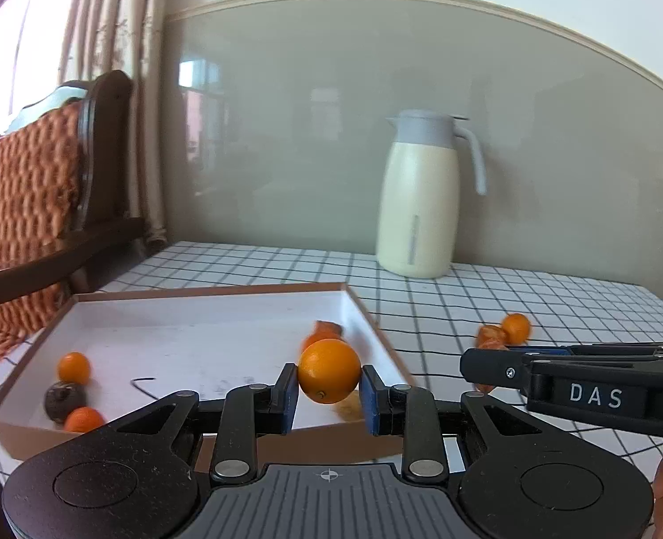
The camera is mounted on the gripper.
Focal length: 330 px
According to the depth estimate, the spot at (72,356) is 22 centimeters from the camera.
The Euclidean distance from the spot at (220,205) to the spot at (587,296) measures 76 centimeters.
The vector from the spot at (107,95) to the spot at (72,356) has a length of 55 centimeters.
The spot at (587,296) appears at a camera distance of 48 centimeters.
